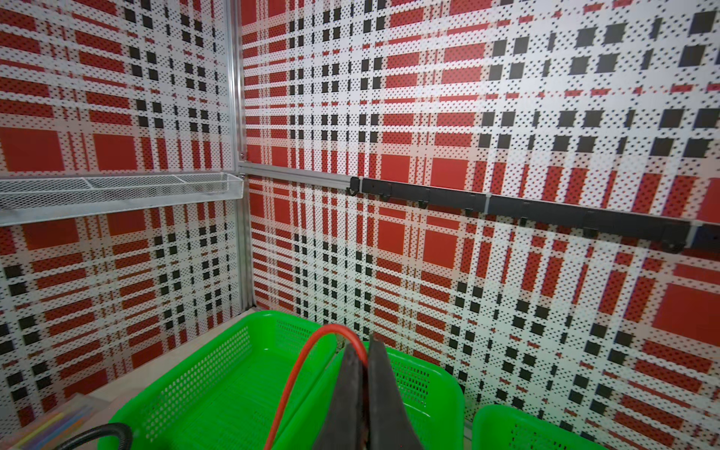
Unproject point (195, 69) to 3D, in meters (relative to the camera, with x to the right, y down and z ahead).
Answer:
(-0.451, -0.377, 0.671)

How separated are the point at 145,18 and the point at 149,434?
0.800m

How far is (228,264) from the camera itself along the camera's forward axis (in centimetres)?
84.9

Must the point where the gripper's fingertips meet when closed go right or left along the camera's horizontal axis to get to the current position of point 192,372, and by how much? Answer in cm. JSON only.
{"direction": "left", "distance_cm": 35.6}

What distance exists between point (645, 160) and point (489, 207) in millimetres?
203

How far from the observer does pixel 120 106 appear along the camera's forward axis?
56.1 centimetres

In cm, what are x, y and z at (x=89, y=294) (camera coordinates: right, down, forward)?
(-62.3, 15.7, 57.0)

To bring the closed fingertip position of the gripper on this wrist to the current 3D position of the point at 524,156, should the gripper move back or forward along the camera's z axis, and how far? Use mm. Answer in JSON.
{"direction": "forward", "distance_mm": 327}

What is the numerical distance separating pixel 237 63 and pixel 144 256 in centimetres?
55.7

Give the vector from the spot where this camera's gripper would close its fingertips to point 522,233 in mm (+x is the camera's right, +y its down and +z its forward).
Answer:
(281, -28, 354)

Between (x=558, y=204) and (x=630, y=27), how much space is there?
23.1 cm

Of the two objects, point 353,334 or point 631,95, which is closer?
point 353,334

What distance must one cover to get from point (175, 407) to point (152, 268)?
0.341 m

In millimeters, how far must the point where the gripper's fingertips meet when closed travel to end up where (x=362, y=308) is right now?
620

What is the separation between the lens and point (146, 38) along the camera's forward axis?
0.578 meters

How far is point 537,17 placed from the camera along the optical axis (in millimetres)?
380

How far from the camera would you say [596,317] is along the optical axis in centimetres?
41.7

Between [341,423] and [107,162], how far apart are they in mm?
769

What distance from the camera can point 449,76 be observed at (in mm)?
458

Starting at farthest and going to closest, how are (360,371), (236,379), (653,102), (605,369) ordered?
(236,379) → (605,369) → (653,102) → (360,371)

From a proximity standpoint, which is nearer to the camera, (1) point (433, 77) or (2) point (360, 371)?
(2) point (360, 371)

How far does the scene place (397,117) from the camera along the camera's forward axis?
0.523 metres

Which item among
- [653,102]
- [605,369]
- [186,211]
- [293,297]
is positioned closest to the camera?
[653,102]

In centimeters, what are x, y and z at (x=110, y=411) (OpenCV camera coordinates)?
(-49.0, 34.4, 48.5)

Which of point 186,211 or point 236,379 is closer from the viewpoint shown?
point 236,379

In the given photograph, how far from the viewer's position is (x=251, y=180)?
31.97 inches

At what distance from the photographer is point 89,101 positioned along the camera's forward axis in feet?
1.708
